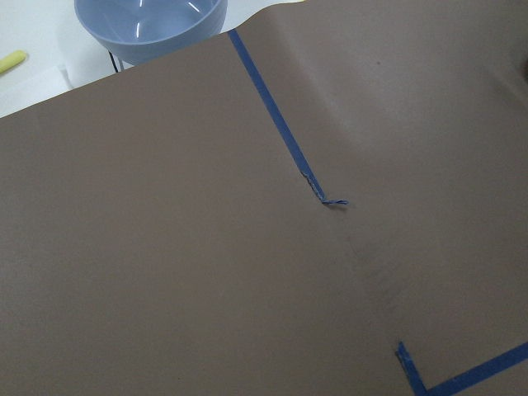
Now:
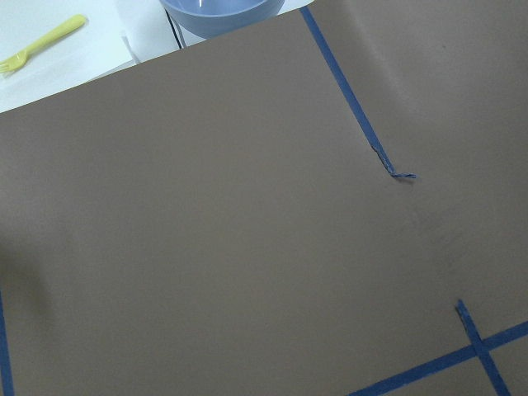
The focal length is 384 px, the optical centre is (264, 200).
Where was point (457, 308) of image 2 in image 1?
[397, 353]
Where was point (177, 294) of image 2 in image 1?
[81, 347]
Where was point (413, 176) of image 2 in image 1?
[345, 203]
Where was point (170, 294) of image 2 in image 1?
[73, 347]
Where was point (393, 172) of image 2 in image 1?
[323, 199]
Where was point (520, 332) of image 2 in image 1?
[471, 380]
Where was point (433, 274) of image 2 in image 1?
[369, 313]
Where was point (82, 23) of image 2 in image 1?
[23, 58]
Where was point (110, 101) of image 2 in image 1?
[26, 135]
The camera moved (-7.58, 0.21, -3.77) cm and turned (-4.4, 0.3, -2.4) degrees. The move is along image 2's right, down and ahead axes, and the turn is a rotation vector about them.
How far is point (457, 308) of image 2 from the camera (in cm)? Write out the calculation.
Same point in image 1: (397, 353)
Lens distortion: small
Corrected for the turn = (397, 353) rotated by (4.4, -0.3, 2.4) degrees = (385, 325)
Parallax in x = 385 − 457 = -72 px
Pixels from centre = 385 − 264 = 121 px
Depth = (focal length × move right − pixels from centre × move ahead) ÷ parallax = (384 × (-7.58) − 121 × (-3.77)) ÷ (-72) = (-2910.72 − (-456.17)) ÷ (-72) = -2454.55 ÷ (-72) = 34.1 cm
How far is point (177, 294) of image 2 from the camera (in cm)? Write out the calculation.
Same point in image 1: (81, 347)
Lens distortion: small
Corrected for the turn = (81, 347) rotated by (4.4, -0.3, 2.4) degrees = (78, 307)
Parallax in x = 78 − 177 = -99 px
Pixels from centre = 78 − 264 = -186 px
Depth = (focal length × move right − pixels from centre × move ahead) ÷ parallax = (384 × (-7.58) − (-186) × (-3.77)) ÷ (-99) = (-2910.72 − 701.22) ÷ (-99) = -3611.94 ÷ (-99) = 36.5 cm
